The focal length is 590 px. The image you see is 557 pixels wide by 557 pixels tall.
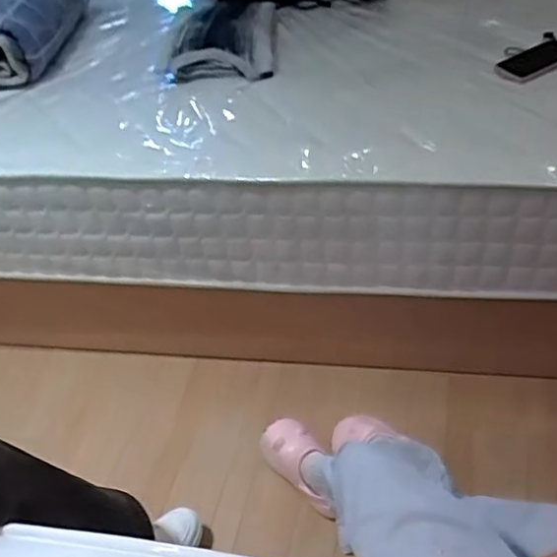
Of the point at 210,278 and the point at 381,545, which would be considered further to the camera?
the point at 210,278

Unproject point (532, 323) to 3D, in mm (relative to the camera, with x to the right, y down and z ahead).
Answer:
(521, 93, 1159)

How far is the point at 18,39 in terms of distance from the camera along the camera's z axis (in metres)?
1.38

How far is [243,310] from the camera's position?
1.33 m

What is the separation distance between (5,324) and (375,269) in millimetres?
928

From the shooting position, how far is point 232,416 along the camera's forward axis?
53.20 inches

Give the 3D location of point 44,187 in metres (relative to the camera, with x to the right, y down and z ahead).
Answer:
(-0.408, -0.146, 1.174)

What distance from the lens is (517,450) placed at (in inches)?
47.54

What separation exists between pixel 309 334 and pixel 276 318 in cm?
8.0

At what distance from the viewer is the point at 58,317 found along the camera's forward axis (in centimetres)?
146.7

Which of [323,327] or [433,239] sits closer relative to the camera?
[433,239]

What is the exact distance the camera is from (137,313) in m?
1.41

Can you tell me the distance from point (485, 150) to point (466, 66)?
252 mm

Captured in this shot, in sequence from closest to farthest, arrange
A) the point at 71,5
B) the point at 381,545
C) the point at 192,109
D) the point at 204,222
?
the point at 381,545 → the point at 204,222 → the point at 192,109 → the point at 71,5

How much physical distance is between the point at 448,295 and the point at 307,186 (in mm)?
322

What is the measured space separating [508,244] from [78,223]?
786mm

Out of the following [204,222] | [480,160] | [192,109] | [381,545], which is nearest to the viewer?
[381,545]

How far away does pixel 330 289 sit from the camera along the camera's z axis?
1.15m

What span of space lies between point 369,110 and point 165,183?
0.38m

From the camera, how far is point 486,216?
3.197ft

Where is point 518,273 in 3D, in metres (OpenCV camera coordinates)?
(0.426, -0.006, 1.022)

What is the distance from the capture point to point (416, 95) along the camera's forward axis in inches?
44.98

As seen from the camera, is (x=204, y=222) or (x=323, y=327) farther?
(x=323, y=327)
